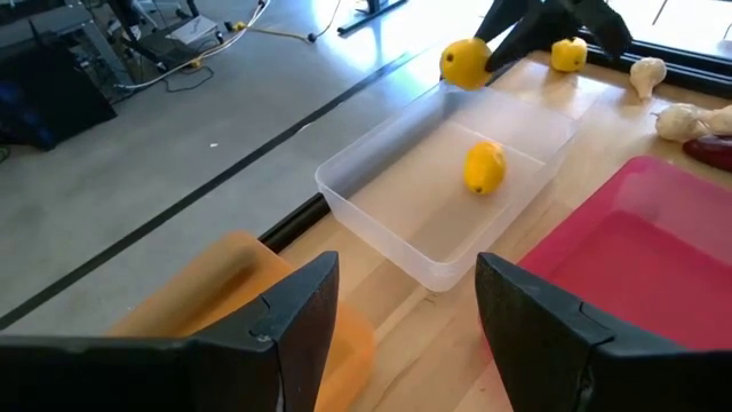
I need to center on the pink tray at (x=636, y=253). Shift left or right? Right
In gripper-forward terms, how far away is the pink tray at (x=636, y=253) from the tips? 23.5 cm
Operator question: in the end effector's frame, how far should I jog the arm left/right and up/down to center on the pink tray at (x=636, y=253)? Right by 25.7 cm and down by 11.2 cm
